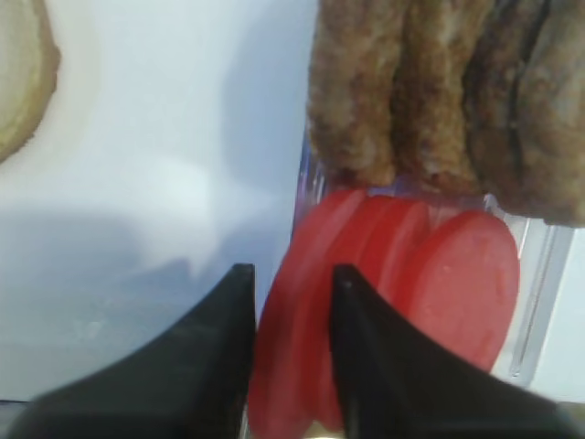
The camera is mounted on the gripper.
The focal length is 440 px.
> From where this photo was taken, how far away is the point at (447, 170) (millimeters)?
141mm.
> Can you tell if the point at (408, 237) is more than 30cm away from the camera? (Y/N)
N.
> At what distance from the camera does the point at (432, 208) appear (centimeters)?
15.5cm.
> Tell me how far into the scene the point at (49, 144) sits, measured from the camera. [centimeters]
16.9cm.
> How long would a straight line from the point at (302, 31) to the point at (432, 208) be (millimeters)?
83mm.
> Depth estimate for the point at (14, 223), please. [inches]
6.8in.
